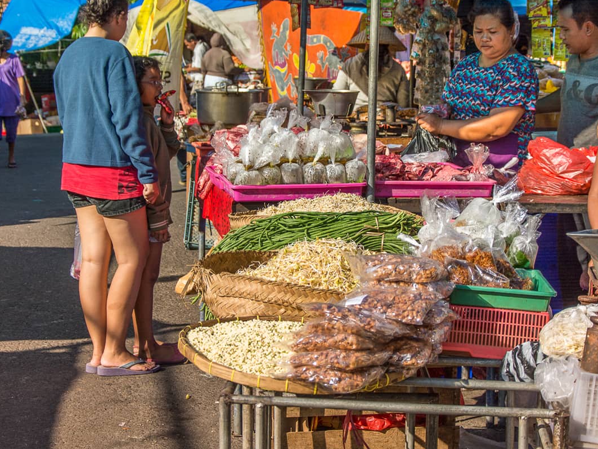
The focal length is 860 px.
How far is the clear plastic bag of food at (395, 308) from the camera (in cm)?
272.5
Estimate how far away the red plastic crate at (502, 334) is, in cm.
304.9
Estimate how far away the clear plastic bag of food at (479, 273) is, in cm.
318.8
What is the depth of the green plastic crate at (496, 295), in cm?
307.0
